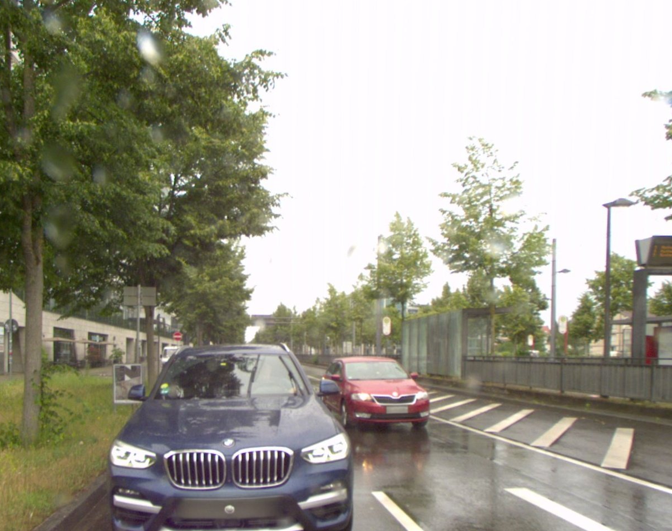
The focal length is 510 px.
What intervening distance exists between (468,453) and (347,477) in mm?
5381

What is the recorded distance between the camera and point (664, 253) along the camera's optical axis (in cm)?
1192

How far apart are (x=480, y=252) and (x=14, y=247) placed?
48.4 ft

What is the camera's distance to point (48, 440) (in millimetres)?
6430

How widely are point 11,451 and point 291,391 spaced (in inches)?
174

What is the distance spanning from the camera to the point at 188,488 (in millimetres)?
2855

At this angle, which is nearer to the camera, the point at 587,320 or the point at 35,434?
the point at 35,434

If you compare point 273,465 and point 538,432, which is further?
point 538,432

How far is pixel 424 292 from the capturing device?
28274 mm

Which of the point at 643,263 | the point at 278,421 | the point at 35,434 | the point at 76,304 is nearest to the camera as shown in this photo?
the point at 278,421

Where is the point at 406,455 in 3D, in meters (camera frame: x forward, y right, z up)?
(7.97, 1.07, -3.02)

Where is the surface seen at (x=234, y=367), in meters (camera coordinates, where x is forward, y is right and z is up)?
(5.04, -1.08, -1.03)

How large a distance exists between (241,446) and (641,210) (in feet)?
33.4

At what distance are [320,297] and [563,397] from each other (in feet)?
149

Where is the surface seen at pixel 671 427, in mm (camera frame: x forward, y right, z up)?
(10273, 6097, -3092)

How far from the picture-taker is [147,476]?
296cm

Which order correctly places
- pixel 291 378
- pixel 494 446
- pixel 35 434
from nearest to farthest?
pixel 291 378 → pixel 35 434 → pixel 494 446

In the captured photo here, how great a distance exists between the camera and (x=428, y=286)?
27.8m

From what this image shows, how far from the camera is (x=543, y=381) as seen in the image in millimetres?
14640

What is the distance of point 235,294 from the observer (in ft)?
119

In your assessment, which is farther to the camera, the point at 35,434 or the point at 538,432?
the point at 538,432

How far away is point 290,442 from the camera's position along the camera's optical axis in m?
3.52

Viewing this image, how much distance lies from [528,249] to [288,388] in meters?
14.5
